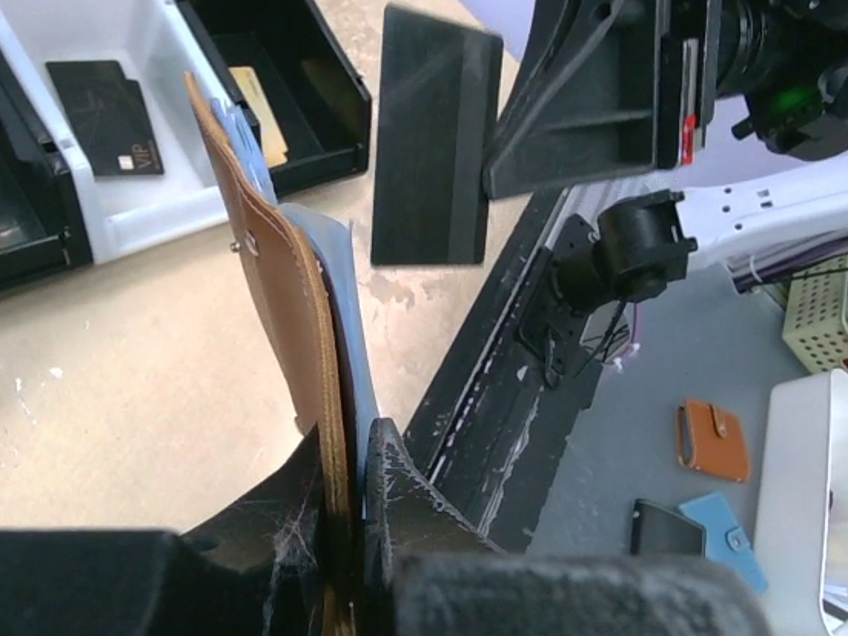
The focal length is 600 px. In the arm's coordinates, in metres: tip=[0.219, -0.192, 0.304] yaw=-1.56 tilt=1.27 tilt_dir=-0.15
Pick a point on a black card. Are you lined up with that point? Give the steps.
Black card: pixel (102, 102)
Going straight down, the gripper lands at: (164, 526)
Gap right in the picture ≈ -0.092 m
Gap up in the picture ≈ 0.298 m
Picture right, in the arm's axes = (cos(yaw), sin(yaw)) = (cos(-1.56), sin(-1.56)) = (0.011, -1.000)
Picture up, in the arm's axes = (-sin(yaw), cos(yaw)) = (1.000, 0.011)
Move = gap right × picture right + gap up × picture up = -0.092 × (0.011, -1.000) + 0.298 × (1.000, 0.011) = (0.297, 0.095) m
Target = tip + move = (0.219, -0.192) + (0.297, 0.095) = (0.516, -0.097) m
Distance to move = √(0.297² + 0.095²) = 0.312 m
Lined up (within 0.02 m)? 0.312 ≥ 0.02, so no
